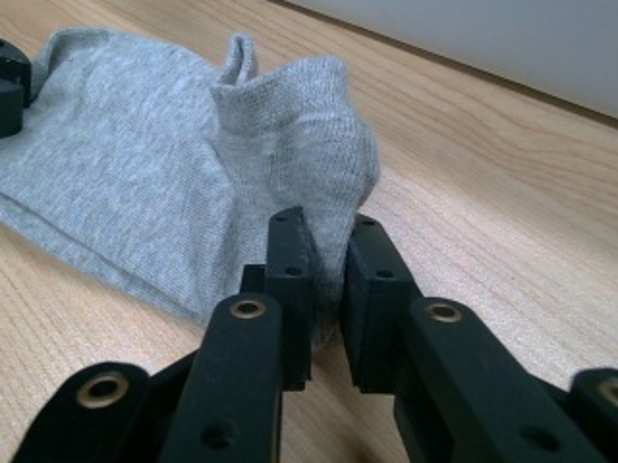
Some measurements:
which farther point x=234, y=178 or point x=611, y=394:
point x=234, y=178
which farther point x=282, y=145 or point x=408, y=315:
point x=282, y=145
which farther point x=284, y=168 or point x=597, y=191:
point x=597, y=191
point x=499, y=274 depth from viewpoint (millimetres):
109
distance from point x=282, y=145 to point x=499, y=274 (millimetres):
64
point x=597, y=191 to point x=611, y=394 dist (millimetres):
78
